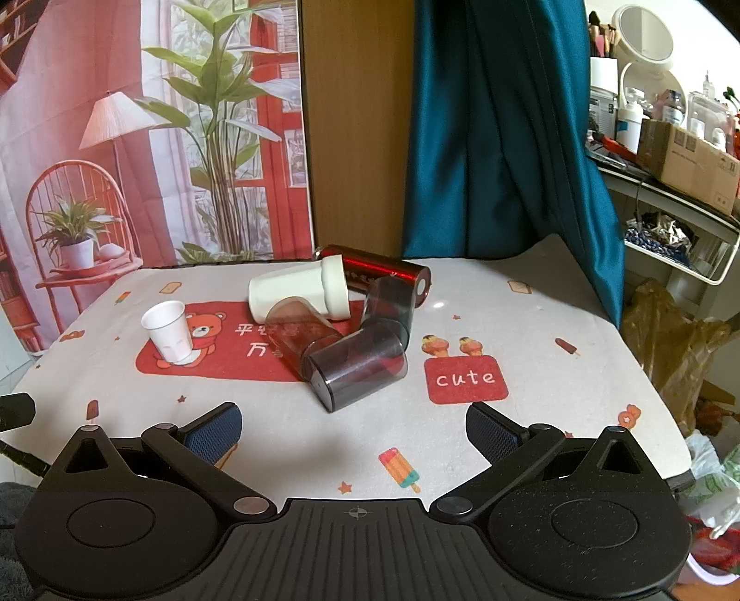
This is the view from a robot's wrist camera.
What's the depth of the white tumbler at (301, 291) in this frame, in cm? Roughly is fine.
Around 44 centimetres

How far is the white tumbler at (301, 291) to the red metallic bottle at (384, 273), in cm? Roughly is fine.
Around 13 centimetres

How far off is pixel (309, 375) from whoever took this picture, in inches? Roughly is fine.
Around 14 inches

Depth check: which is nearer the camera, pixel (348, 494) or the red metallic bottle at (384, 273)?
Pixel (348, 494)

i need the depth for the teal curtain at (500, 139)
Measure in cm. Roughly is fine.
Around 45 centimetres

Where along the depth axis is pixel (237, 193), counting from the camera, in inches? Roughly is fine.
Around 30 inches

